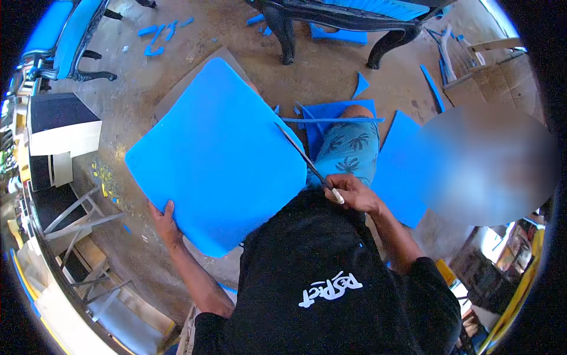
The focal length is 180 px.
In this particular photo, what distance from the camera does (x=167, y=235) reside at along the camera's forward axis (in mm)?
387

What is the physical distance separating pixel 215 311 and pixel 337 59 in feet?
2.969

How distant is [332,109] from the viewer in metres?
0.613

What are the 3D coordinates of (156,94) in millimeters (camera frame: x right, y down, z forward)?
(-568, -379, 668)

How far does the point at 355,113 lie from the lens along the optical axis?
1.872 feet

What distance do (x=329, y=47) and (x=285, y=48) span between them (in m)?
0.179

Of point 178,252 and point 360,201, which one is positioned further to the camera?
point 178,252

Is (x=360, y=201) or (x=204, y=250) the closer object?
(x=360, y=201)

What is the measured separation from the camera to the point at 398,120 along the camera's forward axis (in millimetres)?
604

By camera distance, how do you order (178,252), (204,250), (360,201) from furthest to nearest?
(204,250), (178,252), (360,201)

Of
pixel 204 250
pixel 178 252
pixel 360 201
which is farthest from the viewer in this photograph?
pixel 204 250

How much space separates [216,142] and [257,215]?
0.619 ft

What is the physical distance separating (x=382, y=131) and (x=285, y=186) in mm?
518

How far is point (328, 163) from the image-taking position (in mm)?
446

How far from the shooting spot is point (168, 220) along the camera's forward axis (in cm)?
39.8

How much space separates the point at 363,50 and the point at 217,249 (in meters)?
0.876

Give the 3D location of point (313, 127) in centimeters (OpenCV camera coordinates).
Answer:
(13.7, -17.2, 63.5)

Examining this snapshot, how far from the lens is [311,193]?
0.399 metres

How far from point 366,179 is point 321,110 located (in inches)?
12.27

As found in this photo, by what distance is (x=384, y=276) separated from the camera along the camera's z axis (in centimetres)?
32.4

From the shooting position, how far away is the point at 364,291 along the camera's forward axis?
32.7 centimetres

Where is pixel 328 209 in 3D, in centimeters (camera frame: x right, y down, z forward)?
(11.4, 7.6, 37.8)
